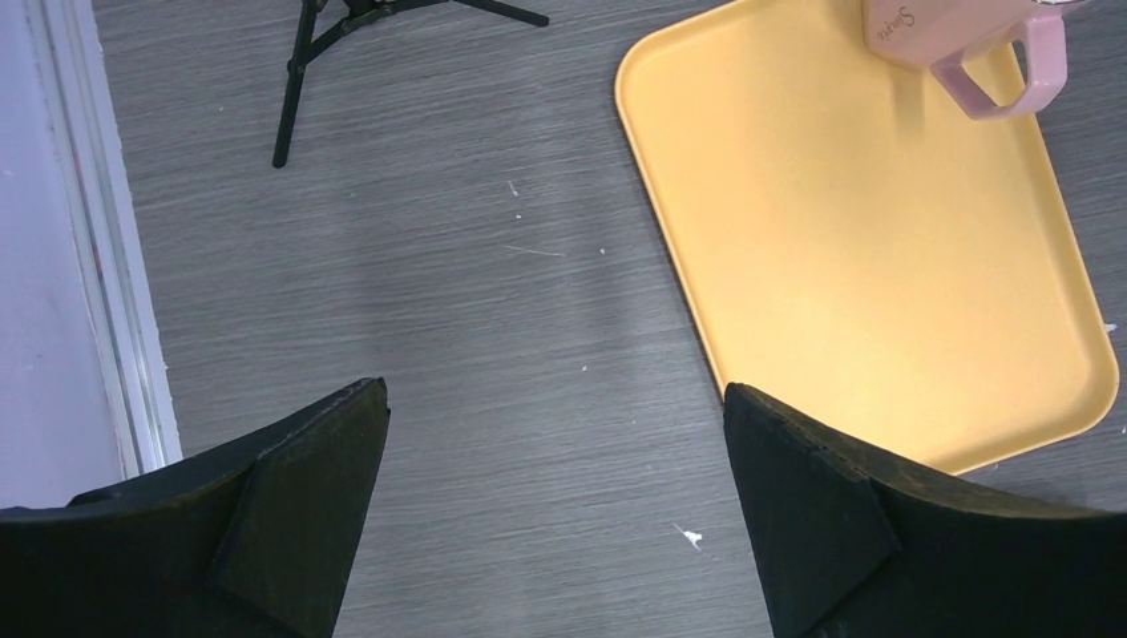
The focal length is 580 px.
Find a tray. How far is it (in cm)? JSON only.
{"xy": [863, 215], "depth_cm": 34.5}
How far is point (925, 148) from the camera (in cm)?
34.0
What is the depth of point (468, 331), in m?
0.361
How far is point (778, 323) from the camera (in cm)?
35.1
